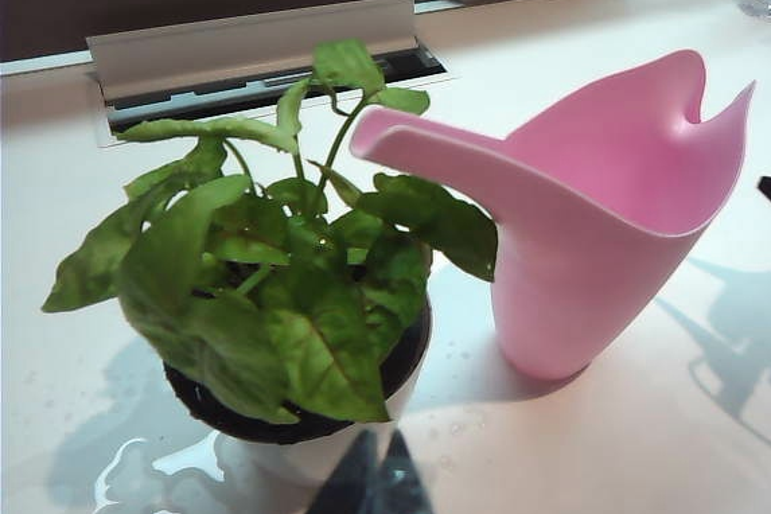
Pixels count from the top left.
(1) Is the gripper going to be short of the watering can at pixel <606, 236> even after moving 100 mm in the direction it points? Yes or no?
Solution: Yes.
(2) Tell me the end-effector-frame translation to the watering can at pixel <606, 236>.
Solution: The gripper should go 8.7 cm right, 7.6 cm down and 19.0 cm forward.
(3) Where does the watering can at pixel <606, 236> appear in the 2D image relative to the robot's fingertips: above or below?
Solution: The watering can at pixel <606, 236> appears above the robot's fingertips in the 2D image.
